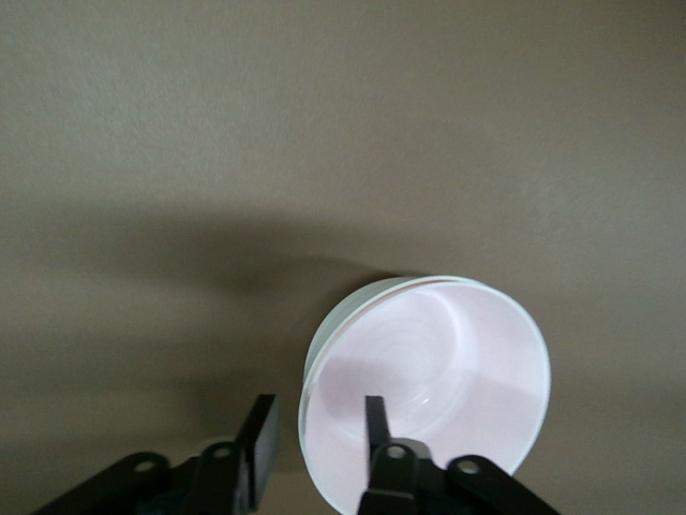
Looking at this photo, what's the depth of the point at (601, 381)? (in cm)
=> 28.8 centimeters
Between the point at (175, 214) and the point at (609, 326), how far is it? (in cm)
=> 27.8 centimeters
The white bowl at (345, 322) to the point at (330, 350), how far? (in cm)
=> 1.5 centimeters
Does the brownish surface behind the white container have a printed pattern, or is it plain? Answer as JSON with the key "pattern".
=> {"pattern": "plain"}
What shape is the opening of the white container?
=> The opening is round.
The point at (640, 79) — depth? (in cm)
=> 24.0 centimeters
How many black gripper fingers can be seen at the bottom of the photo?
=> Two fingers
